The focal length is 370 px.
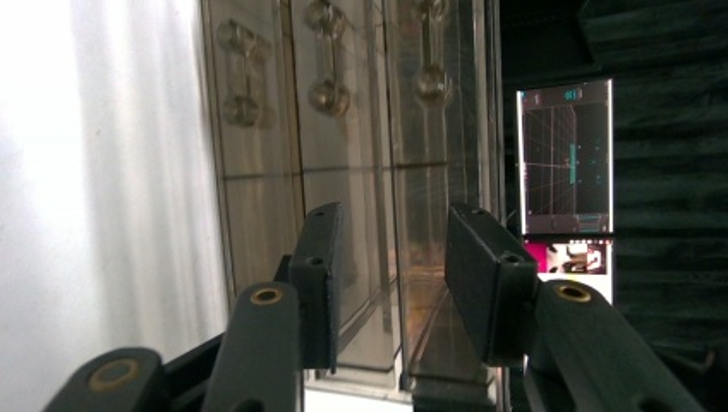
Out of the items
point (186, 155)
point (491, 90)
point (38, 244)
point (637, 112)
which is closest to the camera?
point (38, 244)

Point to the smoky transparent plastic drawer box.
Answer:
[361,172]

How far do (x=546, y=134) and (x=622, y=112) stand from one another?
0.479m

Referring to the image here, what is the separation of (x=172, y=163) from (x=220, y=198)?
0.076 feet

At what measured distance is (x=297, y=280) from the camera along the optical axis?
0.071 meters

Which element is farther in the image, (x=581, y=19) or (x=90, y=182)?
(x=581, y=19)

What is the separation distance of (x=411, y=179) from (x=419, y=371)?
0.060 meters

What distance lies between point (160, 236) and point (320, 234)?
69mm

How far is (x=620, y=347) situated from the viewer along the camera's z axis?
5.5 cm

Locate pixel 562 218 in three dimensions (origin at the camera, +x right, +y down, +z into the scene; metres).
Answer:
(0.753, 0.050, 1.407)

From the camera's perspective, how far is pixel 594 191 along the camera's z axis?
1.367 meters

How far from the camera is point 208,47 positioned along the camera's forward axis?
140 millimetres

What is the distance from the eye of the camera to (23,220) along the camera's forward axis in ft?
0.286

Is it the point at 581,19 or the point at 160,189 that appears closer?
the point at 160,189

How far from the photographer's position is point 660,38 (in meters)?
1.533

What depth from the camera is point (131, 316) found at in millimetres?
112

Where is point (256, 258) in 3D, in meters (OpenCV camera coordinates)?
(-0.041, 0.020, 0.143)

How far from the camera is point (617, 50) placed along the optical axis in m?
1.578
